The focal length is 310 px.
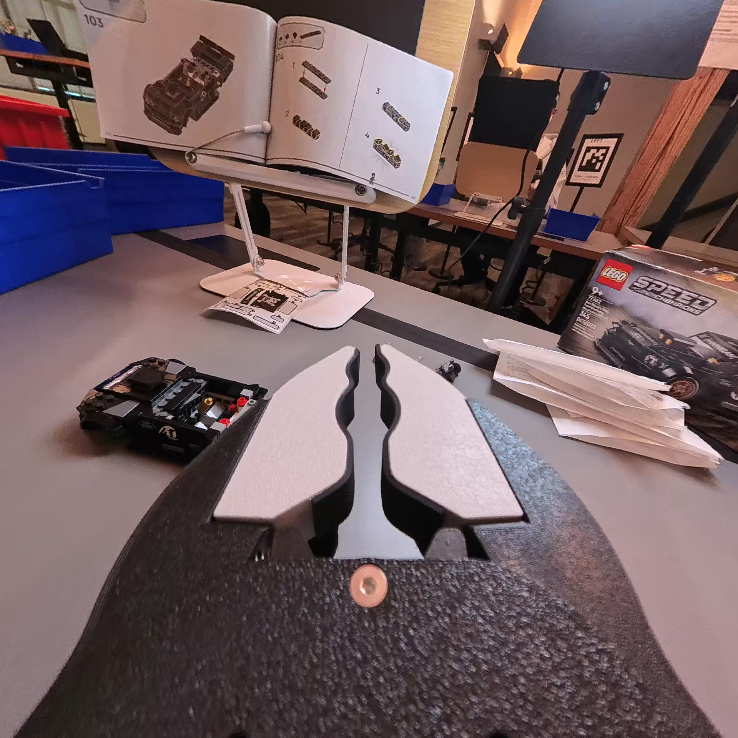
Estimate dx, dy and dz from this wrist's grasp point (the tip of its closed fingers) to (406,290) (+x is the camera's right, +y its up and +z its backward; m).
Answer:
(0.067, 0.133, -0.411)

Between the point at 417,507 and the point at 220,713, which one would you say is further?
the point at 417,507

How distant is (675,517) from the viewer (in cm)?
24.4

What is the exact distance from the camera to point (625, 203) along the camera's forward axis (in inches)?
75.65

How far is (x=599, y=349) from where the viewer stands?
407mm

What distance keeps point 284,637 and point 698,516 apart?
0.35 m

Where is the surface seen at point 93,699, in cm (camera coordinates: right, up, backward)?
(-3.5, -4.2, -3.9)

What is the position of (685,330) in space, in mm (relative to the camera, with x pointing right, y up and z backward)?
(333, 41, -326)

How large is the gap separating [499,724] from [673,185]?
5777 millimetres

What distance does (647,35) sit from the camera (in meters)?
0.32

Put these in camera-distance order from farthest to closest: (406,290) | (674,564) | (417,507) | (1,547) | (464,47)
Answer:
(406,290) > (464,47) > (674,564) > (1,547) > (417,507)

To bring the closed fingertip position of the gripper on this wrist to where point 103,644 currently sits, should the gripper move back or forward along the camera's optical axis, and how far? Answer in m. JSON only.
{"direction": "back", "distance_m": 0.098}

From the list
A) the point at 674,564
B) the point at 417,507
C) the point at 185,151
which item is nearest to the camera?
the point at 417,507

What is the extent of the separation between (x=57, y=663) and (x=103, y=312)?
33.5cm

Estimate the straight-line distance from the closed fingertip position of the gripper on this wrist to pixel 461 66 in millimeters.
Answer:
353

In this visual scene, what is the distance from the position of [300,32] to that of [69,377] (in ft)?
1.24

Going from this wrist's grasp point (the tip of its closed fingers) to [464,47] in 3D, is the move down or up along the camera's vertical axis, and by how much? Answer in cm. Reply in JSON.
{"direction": "up", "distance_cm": 31.1}

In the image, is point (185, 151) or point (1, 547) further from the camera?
point (185, 151)

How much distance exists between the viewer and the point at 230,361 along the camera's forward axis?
1.037ft

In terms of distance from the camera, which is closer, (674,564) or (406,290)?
(674,564)

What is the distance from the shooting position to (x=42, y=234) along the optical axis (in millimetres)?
374

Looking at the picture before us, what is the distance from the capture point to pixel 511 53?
4696 millimetres

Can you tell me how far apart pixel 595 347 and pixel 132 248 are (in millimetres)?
725

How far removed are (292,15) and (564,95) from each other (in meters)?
4.86

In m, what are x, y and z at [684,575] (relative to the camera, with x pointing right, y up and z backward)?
(0.210, -0.138, -0.206)

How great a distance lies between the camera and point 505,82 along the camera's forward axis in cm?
118.7

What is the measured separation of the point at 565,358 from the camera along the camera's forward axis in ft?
1.01
